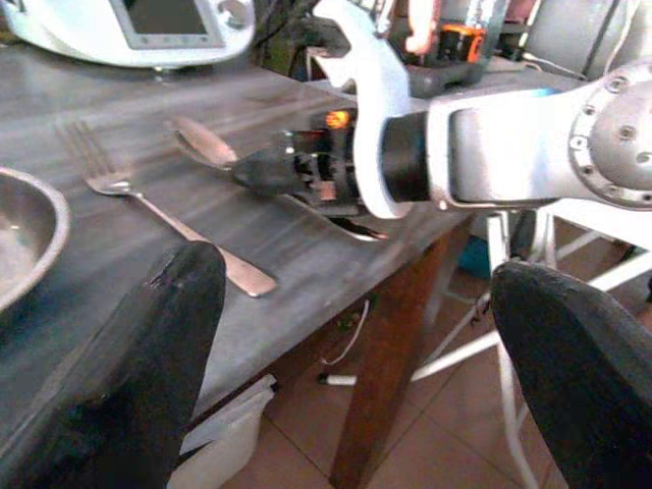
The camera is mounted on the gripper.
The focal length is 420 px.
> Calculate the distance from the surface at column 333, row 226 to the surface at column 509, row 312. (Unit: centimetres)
Roughly 17.0 centimetres in a straight line.
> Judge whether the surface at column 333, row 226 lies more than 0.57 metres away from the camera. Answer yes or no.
No
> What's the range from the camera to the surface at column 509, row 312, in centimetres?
Somewhere near 9.3 centimetres.
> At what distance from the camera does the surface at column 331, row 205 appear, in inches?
That's 9.0 inches.
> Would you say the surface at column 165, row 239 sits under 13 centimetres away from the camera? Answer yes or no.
No
